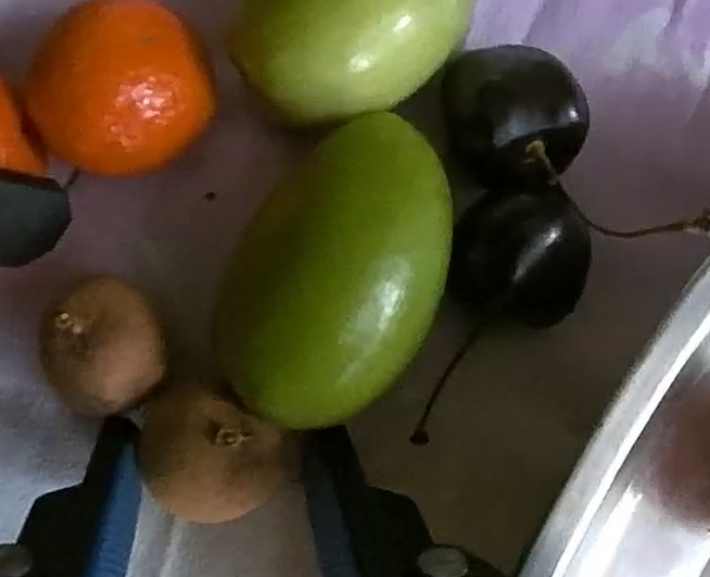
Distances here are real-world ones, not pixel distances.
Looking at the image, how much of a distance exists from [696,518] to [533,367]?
54 millimetres

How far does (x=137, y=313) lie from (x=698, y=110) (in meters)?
0.13

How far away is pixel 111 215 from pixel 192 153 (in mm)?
21

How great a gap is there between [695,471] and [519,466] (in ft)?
0.14

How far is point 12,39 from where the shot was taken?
133mm

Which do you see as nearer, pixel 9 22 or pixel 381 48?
pixel 381 48

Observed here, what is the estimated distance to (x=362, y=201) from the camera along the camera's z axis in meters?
0.11

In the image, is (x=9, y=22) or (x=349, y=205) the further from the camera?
(x=9, y=22)

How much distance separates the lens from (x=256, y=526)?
122 mm

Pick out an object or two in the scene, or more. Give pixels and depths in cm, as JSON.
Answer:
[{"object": "brown kiwi", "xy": [217, 453], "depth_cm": 10.6}]

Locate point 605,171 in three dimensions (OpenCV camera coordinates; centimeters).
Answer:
(5.5, -2.4, 13.6)

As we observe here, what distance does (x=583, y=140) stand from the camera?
0.12 metres

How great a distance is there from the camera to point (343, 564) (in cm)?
8.8

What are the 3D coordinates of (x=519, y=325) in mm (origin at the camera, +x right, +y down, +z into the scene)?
(33, 7, 130)

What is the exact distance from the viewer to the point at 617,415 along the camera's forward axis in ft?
0.32

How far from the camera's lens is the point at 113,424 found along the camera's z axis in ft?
0.37

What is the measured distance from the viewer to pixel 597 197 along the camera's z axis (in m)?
0.14
